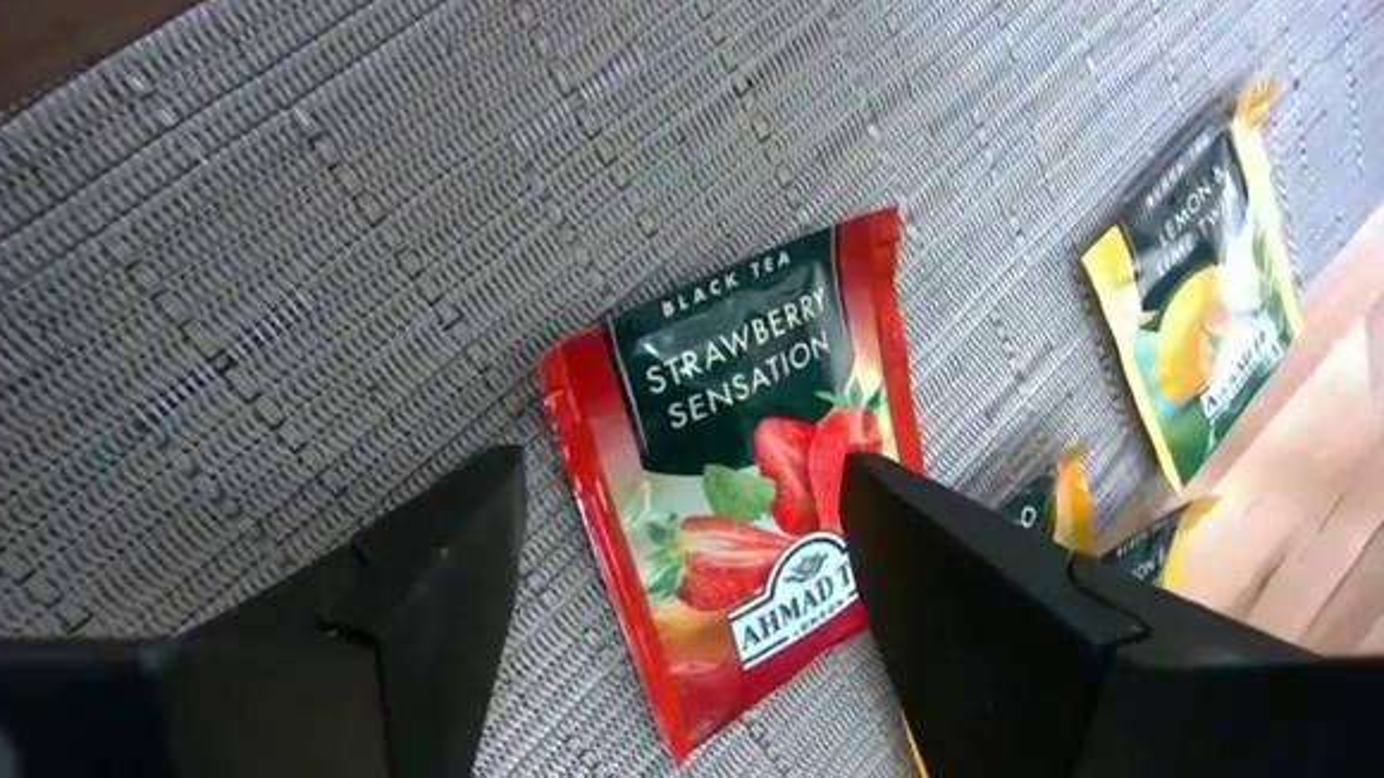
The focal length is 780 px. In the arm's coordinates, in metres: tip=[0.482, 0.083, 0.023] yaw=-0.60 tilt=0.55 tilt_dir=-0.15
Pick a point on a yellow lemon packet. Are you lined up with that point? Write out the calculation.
Yellow lemon packet: at (1194, 278)
Going straight down, the gripper lands at: (666, 476)
Offset right in the picture ≈ 0.134 m
Offset up in the picture ≈ 0.029 m
Picture right, in the arm's axes = (cos(yaw), sin(yaw)) = (cos(-0.60), sin(-0.60)) = (0.825, -0.565)
Picture up, in the arm's axes = (-sin(yaw), cos(yaw)) = (0.565, 0.825)
Move = offset right · picture right + offset up · picture up = 0.134 · (0.825, -0.565) + 0.029 · (0.565, 0.825) = (0.127, -0.052) m
Target = tip + move = (0.482, 0.083) + (0.127, -0.052) = (0.609, 0.031) m
Length of the move = √(0.127² + (-0.052)²) = 0.137 m
Lined up (within 0.02 m)? 0.137 ≥ 0.02, so no
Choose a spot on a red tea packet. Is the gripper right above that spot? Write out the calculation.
Red tea packet: at (740, 480)
Going straight down, the gripper lands at: (666, 476)
Offset right in the picture ≈ 0.013 m
Offset up in the picture ≈ -0.002 m
Picture right, in the arm's axes = (cos(yaw), sin(yaw)) = (cos(-0.60), sin(-0.60)) = (0.825, -0.565)
Picture up, in the arm's axes = (-sin(yaw), cos(yaw)) = (0.565, 0.825)
Move = offset right · picture right + offset up · picture up = 0.013 · (0.825, -0.565) + (-0.002) · (0.565, 0.825) = (0.010, -0.009) m
Target = tip + move = (0.482, 0.083) + (0.010, -0.009) = (0.492, 0.074) m
Length of the move = √(0.010² + (-0.009)²) = 0.013 m
Lined up (within 0.02 m)? 0.013 < 0.02, so yes
